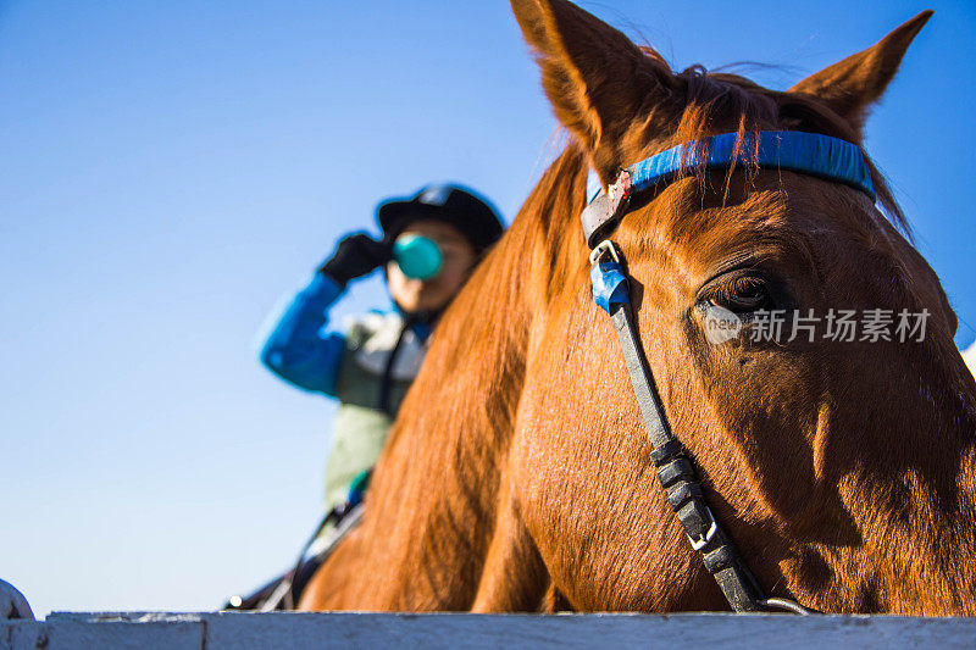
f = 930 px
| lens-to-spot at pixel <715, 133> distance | 85.8 centimetres |
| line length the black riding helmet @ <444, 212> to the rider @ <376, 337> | 30.5 centimetres |
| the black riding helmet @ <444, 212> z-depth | 187.0 centimetres |
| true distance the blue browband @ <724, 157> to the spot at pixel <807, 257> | 13.0 centimetres |
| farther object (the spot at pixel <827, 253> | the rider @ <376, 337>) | the rider @ <376, 337> |
